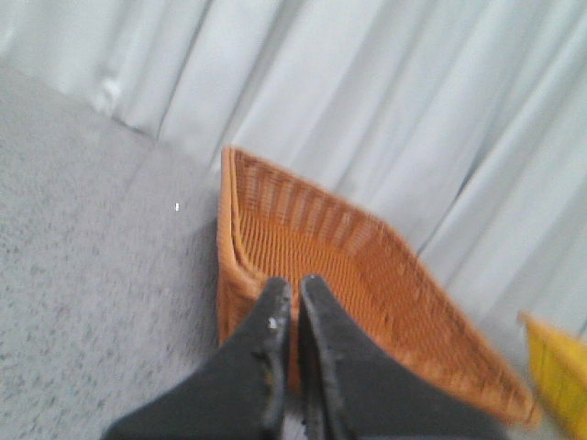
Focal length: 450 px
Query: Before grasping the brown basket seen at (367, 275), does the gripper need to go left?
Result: No
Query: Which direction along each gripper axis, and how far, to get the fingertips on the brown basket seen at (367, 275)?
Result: Right: 3.5 inches, down: 7.5 inches, forward: 14.2 inches
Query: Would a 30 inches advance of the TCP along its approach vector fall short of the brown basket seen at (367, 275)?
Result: No
